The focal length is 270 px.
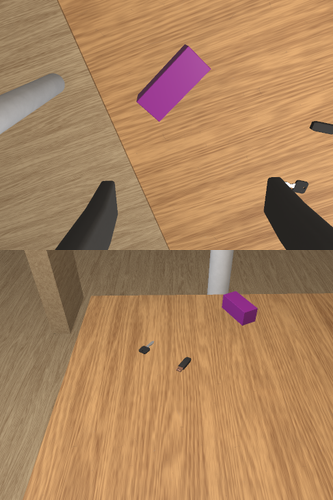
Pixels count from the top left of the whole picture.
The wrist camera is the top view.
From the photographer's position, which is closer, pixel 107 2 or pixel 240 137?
pixel 107 2

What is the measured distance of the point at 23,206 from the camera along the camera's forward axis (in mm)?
1349

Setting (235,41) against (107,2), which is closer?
(107,2)

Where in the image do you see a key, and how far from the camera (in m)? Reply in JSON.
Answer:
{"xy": [298, 186], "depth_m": 0.469}

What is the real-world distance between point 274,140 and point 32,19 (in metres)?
1.04

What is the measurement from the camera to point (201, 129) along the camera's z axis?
0.43 metres

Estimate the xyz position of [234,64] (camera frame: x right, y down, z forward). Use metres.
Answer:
(0.100, -0.089, 0.395)

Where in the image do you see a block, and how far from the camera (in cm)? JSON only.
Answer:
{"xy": [172, 83], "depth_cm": 35.6}

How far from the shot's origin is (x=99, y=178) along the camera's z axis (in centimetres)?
131.7

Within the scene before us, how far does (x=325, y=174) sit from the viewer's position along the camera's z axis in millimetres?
467

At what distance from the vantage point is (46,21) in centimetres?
106.9

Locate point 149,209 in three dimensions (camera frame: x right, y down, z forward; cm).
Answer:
(-8.6, 44.2, 139.4)

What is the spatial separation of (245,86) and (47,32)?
95.7 cm

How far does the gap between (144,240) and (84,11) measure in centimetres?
135.1

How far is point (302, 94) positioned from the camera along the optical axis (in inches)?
16.36

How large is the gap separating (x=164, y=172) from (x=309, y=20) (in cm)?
31.7

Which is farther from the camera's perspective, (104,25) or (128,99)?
(128,99)

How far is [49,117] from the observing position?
1.20 meters

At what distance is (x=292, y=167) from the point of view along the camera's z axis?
459 millimetres

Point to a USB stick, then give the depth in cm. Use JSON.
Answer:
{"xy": [322, 127], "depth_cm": 42.6}
